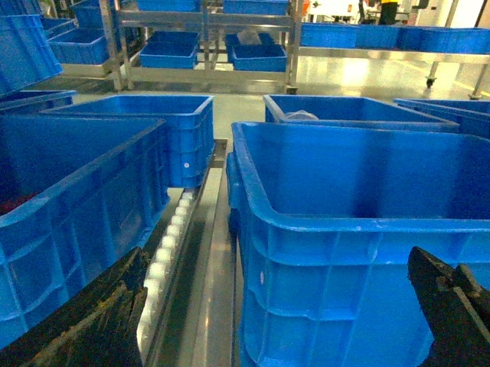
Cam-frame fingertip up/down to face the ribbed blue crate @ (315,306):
down
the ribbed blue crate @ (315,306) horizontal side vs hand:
right
